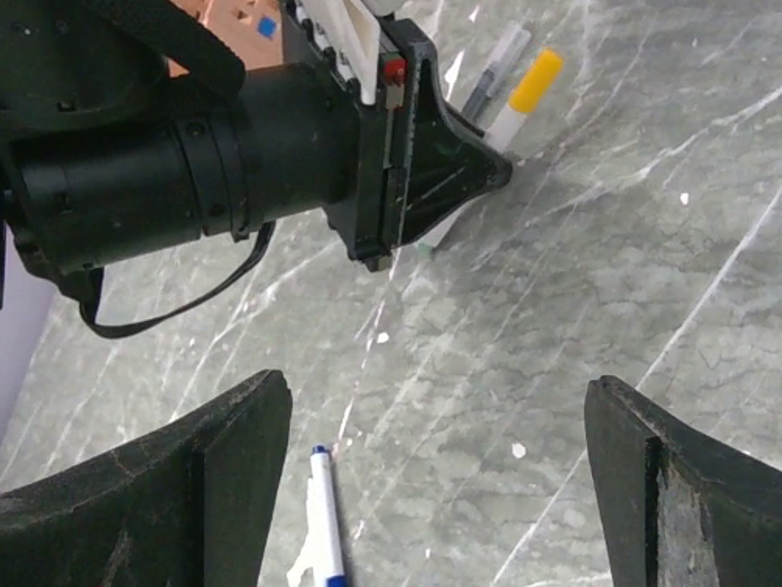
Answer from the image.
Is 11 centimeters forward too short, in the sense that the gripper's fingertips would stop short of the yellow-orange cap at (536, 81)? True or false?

True.

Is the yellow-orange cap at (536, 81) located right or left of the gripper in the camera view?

right

